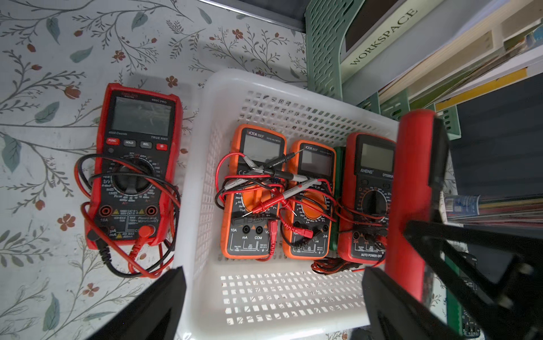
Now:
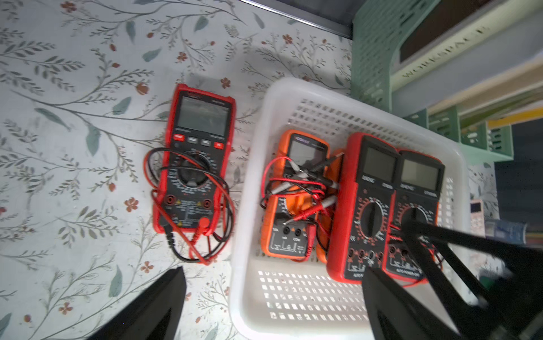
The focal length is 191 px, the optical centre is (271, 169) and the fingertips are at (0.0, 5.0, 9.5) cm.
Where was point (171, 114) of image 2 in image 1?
[102, 116]
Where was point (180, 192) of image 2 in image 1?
[118, 201]
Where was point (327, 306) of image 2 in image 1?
[299, 301]
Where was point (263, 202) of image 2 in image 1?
[221, 201]
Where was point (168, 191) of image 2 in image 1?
[102, 201]
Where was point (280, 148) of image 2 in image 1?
[233, 144]
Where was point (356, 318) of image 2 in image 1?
[329, 309]
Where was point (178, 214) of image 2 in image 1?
[116, 226]
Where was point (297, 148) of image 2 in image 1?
[250, 143]
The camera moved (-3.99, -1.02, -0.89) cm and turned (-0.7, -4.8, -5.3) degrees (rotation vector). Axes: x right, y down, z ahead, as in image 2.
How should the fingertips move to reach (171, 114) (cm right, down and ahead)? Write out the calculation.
Same point in image 1: (102, 116)
Lens distortion: small
With the camera's turn undone = (102, 116) rotated by (0.7, 4.8, 5.3) degrees = (133, 103)
Shift in x = 133 − 171 = -38 px
Pixels from centre = 133 − 271 = -138 px
Depth = (focal length × move right − pixels from centre × move ahead) / shift = (191 × (-3.99) − (-138) × (-0.89)) / (-38) = (-762.09 − 122.82) / (-38) = -884.91 / (-38) = 23.3 cm
Right of the camera ≈ -12.2 cm
Down from the camera ≈ -6.4 cm
From the fingertips = (right, down, depth) − fingertips = (-12.2, -6.4, 23.3) − (0.0, 5.0, 9.5) = (-12.2, -11.4, 13.8) cm
Would closing now pinch that exact spot? no
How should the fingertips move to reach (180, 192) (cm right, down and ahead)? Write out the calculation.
Same point in image 1: (118, 201)
Lens distortion: small
With the camera's turn undone = (118, 201) rotated by (0.7, 4.8, 5.3) degrees = (141, 184)
Shift in x = 141 − 180 = -39 px
Pixels from centre = 141 − 271 = -130 px
Depth = (focal length × move right − pixels from centre × move ahead) / shift = (191 × (-3.99) − (-130) × (-0.89)) / (-39) = (-762.09 − 115.7) / (-39) = -877.79 / (-39) = 22.5 cm
Right of the camera ≈ -10.7 cm
Down from the camera ≈ 2.5 cm
From the fingertips = (right, down, depth) − fingertips = (-10.7, 2.5, 22.5) − (0.0, 5.0, 9.5) = (-10.7, -2.5, 13.0) cm
Would closing now pinch that exact spot? no
